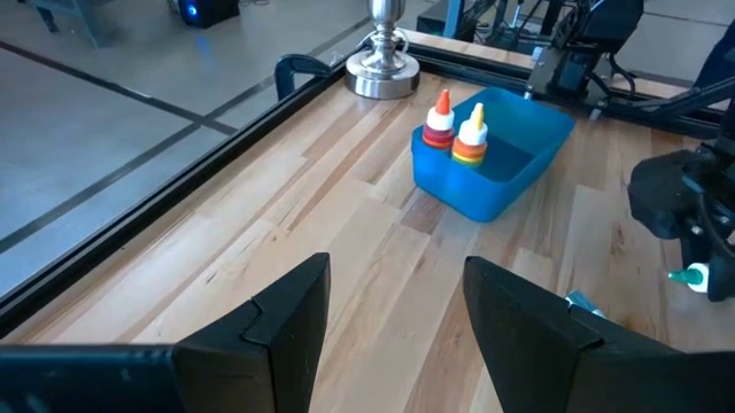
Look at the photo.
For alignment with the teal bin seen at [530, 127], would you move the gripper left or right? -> right
